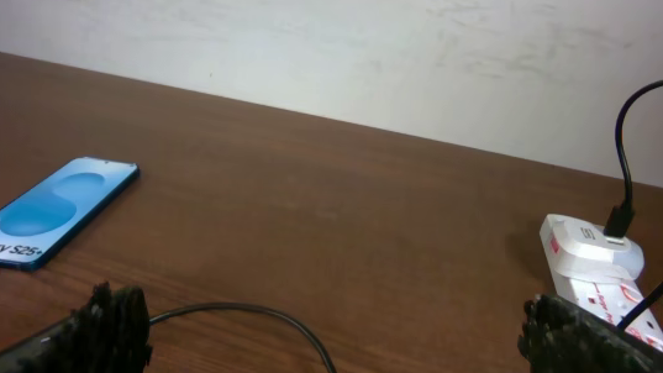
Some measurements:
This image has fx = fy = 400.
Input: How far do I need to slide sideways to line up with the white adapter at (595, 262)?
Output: 8.2 in right
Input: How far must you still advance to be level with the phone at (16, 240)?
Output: 7.5 in
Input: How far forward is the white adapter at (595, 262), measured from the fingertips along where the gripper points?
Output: 7.7 in
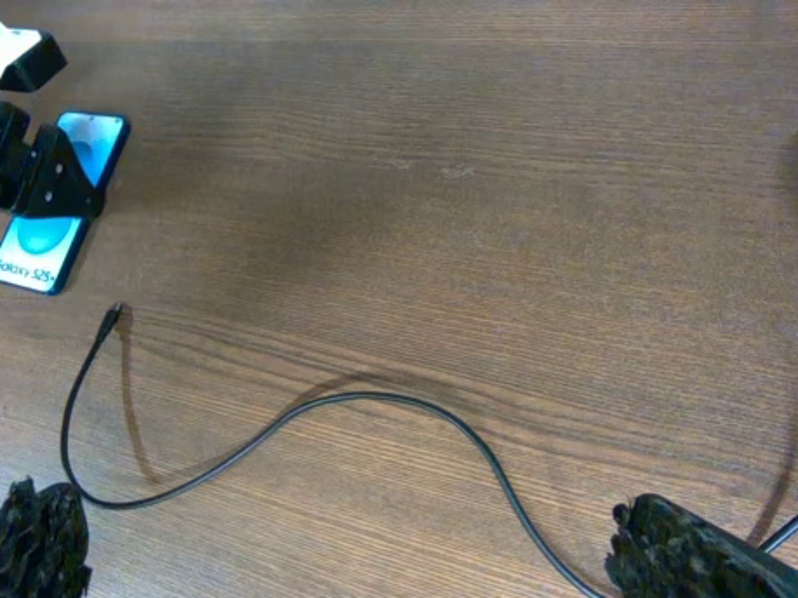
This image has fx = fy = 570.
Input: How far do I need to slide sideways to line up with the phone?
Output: 10.0 in left
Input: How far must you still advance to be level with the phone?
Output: 14.0 in
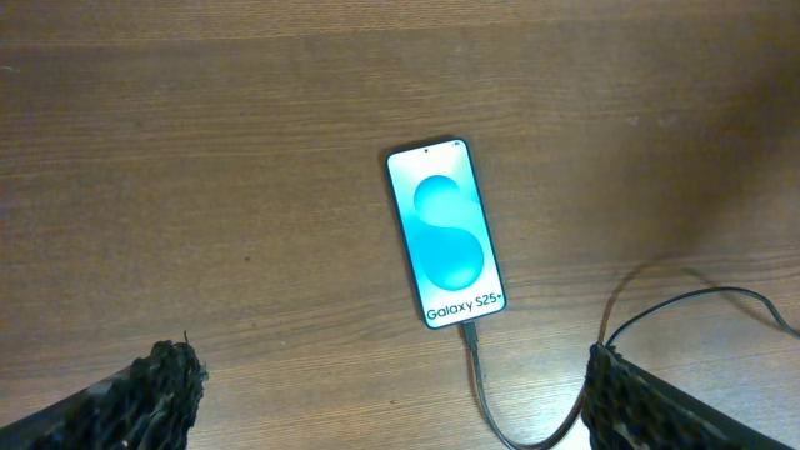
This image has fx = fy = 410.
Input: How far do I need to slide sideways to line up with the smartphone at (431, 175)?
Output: 1.1 in right
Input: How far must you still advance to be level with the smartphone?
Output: 10.6 in
